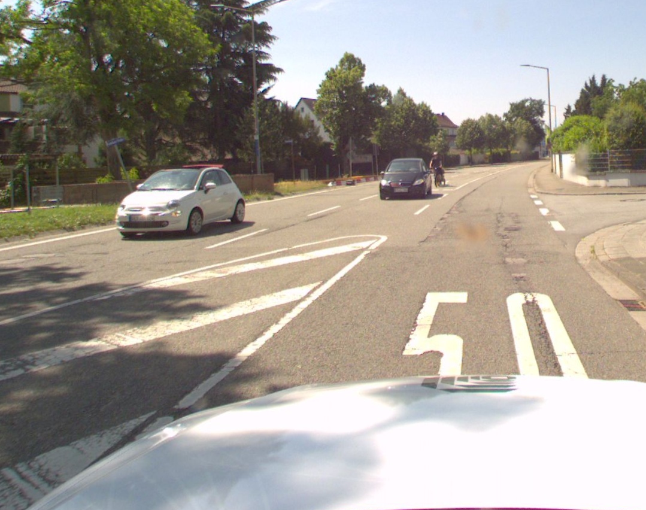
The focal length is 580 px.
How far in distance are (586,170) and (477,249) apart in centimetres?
1676

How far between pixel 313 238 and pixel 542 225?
491 centimetres

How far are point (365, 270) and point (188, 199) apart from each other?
6728 millimetres

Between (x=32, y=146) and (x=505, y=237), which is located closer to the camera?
(x=505, y=237)

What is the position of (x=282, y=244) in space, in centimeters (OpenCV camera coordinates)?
(-64, -23, 1134)

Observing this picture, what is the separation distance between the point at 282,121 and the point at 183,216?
36.2 m

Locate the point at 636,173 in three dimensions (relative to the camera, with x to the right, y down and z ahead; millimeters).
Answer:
(12404, -2989, 20890)

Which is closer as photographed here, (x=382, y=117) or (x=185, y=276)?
(x=185, y=276)

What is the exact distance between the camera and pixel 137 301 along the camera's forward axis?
24.5 feet

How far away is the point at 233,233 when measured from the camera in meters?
13.8

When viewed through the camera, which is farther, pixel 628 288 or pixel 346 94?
pixel 346 94

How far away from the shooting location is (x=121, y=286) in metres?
8.40

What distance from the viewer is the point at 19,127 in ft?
156

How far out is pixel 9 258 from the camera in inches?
461

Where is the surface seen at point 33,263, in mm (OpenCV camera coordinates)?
(-4483, 17, 10926)

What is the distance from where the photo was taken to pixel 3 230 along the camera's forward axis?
1480 cm

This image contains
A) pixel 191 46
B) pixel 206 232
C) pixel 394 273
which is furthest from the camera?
pixel 191 46

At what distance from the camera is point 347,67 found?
170ft

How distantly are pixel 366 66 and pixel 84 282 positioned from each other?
4766 cm

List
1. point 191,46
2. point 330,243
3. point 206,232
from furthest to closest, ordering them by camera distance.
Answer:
1. point 191,46
2. point 206,232
3. point 330,243

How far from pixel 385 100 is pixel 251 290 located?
4859cm

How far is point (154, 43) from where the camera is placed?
30.8 metres

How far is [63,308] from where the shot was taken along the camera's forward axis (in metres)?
7.32
